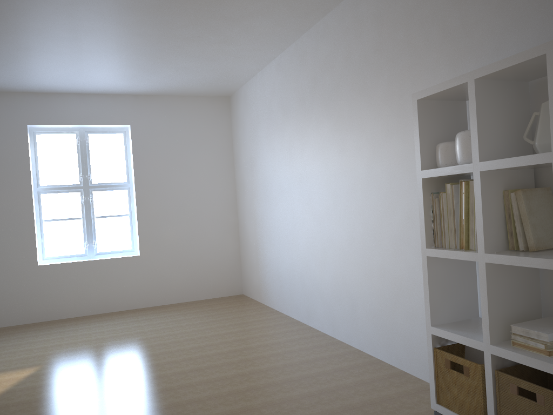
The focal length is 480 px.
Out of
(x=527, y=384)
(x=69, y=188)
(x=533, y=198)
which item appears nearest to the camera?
(x=527, y=384)

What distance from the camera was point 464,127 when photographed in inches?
103

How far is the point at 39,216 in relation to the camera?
19.8 feet

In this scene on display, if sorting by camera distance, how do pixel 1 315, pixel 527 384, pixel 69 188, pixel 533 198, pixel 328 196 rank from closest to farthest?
1. pixel 527 384
2. pixel 533 198
3. pixel 328 196
4. pixel 1 315
5. pixel 69 188

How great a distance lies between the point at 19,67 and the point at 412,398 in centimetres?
472

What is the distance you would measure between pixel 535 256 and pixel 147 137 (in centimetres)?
531

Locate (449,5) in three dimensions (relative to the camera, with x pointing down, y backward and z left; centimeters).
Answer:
(-119, -272, -98)

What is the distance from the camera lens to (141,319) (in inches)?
220

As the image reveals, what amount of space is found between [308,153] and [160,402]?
2.53m

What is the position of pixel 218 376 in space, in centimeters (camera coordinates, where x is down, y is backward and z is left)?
(118, -350, 42)

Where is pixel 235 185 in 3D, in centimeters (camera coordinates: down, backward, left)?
(-42, -676, 58)

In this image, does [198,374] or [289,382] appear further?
[198,374]

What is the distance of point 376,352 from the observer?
3.68 m

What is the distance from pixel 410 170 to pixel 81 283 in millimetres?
4541

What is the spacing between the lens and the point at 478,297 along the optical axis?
2.66m

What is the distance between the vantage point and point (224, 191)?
6.70 metres

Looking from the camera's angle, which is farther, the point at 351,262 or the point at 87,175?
the point at 87,175

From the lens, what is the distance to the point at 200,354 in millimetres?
4083

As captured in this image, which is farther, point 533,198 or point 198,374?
point 198,374

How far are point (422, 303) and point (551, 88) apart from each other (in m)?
1.70

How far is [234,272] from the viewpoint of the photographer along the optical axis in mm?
6750

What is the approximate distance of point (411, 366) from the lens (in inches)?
129

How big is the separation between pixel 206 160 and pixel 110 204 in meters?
1.40
